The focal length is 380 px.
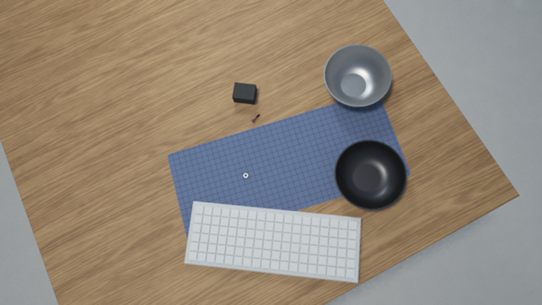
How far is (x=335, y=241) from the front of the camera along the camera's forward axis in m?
0.775

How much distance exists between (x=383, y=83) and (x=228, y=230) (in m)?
0.462

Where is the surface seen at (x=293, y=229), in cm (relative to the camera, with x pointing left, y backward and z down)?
(-4.6, -78.5, 15.9)

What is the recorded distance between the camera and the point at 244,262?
775mm

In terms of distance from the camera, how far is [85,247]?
2.688 ft

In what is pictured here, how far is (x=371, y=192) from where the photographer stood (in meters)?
0.806

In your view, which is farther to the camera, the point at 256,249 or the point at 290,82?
the point at 290,82

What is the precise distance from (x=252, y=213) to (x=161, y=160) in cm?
24.4

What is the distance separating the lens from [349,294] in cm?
156.8

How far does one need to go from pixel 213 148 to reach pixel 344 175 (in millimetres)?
295

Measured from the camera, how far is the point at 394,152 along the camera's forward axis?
0.785 meters

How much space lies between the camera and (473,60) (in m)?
1.774

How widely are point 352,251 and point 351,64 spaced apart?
0.415 meters

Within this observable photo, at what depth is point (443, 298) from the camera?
1544 mm

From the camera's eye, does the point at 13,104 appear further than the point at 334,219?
Yes

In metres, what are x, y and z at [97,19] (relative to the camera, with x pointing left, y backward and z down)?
(0.437, -0.950, -0.335)
